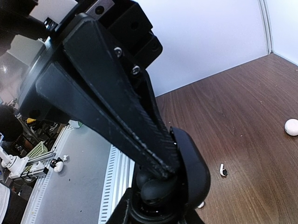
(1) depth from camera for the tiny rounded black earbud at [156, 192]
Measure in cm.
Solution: It's 5.9 centimeters away.
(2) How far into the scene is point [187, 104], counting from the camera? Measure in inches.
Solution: I'd estimate 22.6 inches.
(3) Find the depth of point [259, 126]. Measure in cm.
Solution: I'd estimate 35.9 centimeters.
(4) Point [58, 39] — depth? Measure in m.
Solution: Maybe 0.065 meters.
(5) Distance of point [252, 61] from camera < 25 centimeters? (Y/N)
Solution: N
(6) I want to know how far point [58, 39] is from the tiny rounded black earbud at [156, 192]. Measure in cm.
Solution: approx 8.5 centimeters
